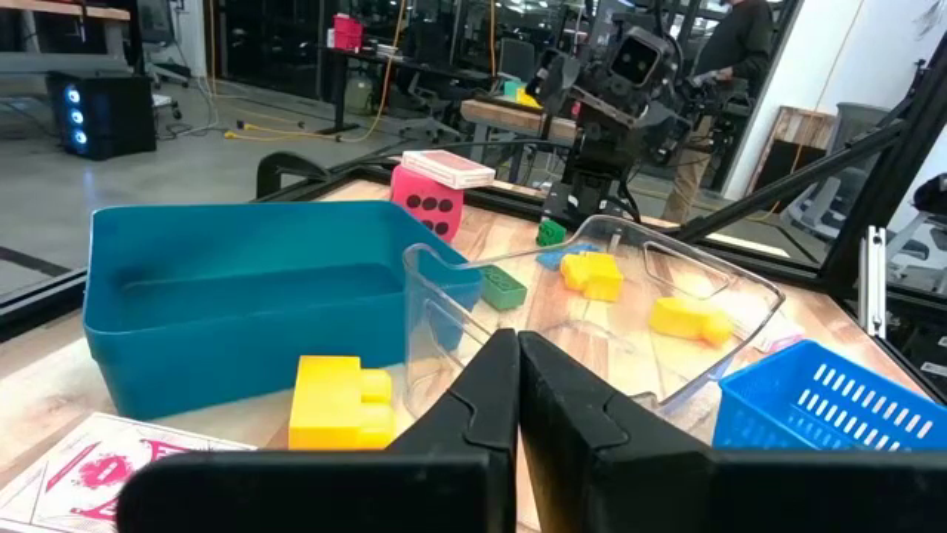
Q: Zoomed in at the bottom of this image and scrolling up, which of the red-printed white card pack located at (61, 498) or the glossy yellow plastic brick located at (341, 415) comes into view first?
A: The red-printed white card pack.
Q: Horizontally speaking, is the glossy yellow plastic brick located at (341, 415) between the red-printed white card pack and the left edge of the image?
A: No.
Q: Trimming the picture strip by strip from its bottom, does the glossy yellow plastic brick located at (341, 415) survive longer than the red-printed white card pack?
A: Yes.
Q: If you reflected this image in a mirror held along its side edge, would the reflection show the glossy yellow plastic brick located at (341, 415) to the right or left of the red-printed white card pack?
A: Left.
